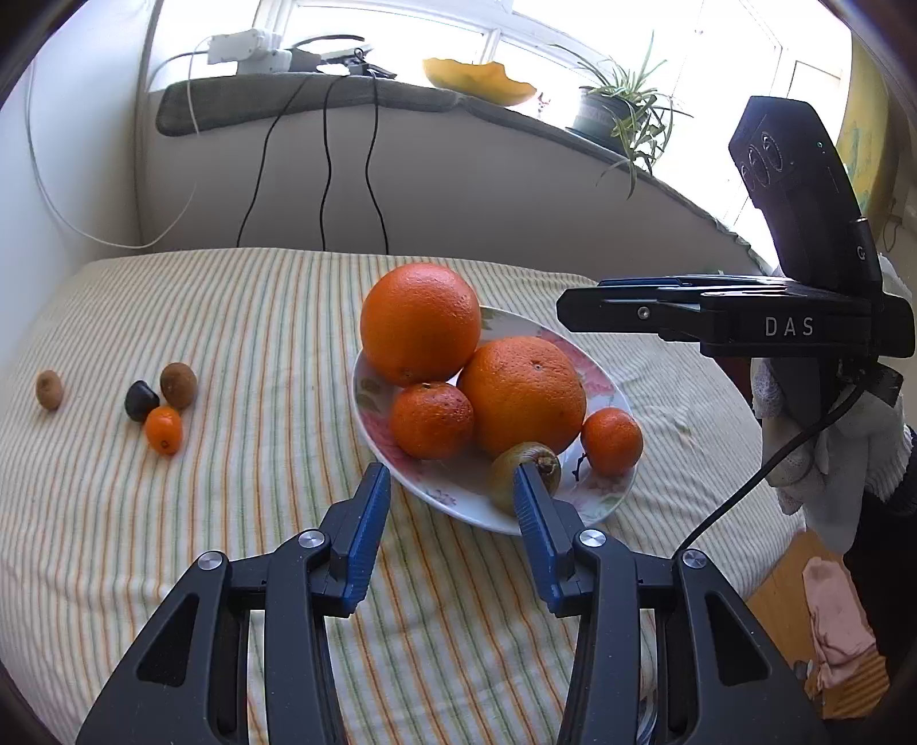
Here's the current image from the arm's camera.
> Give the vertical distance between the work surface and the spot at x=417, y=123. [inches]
5.3 inches
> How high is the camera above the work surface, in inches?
6.4 inches
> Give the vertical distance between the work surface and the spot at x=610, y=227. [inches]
2.1 inches
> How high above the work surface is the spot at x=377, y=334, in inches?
2.2 inches
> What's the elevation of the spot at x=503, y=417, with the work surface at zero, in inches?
1.8 inches
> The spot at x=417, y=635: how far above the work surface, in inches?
0.0 inches
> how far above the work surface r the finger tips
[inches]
2.0 inches
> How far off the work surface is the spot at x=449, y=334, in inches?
2.5 inches
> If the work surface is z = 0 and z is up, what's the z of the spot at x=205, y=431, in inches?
0.0 inches
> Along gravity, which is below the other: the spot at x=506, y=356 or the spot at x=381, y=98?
the spot at x=506, y=356
